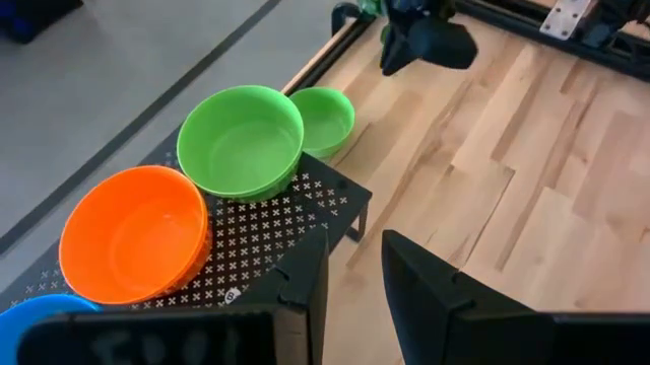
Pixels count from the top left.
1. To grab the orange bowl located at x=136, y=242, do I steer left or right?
Left.
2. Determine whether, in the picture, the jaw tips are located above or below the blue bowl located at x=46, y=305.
Above.
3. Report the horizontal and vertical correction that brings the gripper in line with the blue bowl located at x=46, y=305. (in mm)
Left: 224 millimeters; down: 115 millimeters.
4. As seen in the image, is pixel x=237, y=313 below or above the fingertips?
Below.
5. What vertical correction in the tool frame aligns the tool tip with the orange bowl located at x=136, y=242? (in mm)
Down: 101 millimeters.
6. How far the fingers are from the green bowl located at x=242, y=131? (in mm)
277 millimeters.
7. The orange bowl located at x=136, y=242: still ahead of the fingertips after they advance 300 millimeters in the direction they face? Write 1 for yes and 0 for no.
0
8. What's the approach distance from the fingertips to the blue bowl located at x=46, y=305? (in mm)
103 millimeters.
